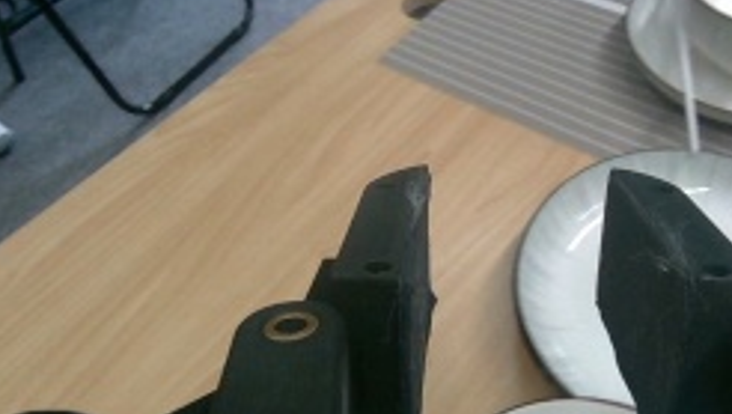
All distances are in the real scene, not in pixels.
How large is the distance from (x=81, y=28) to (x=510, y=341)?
170.0cm

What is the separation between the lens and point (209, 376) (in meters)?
0.37

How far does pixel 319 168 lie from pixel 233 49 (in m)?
1.22

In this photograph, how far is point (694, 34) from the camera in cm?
40.4

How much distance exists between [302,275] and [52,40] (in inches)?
63.07

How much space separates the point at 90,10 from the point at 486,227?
1694 millimetres

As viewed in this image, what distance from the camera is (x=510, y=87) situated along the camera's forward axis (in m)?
0.47

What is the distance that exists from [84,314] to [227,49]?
1.26 m

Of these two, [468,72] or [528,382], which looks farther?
[468,72]

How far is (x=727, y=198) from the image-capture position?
13.67 inches

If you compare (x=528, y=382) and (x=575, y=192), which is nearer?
(x=528, y=382)

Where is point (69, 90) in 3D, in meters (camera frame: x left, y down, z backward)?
(0.676, -0.270, -1.604)

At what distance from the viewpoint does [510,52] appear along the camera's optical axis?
0.49 meters

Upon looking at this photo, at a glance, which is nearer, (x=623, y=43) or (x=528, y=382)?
(x=528, y=382)

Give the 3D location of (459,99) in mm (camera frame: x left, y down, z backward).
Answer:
(-70, -79, -471)

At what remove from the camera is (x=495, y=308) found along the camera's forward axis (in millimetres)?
360

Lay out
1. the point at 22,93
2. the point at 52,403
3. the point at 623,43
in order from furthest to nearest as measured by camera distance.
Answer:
1. the point at 22,93
2. the point at 623,43
3. the point at 52,403

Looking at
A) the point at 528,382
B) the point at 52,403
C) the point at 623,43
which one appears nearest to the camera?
the point at 528,382

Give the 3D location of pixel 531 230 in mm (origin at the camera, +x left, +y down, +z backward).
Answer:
(-89, 13, -340)

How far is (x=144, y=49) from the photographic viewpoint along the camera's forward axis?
1.65 metres

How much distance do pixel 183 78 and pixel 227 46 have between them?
14.0 centimetres

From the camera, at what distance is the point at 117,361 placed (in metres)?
0.39

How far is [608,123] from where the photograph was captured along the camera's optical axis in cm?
42.9
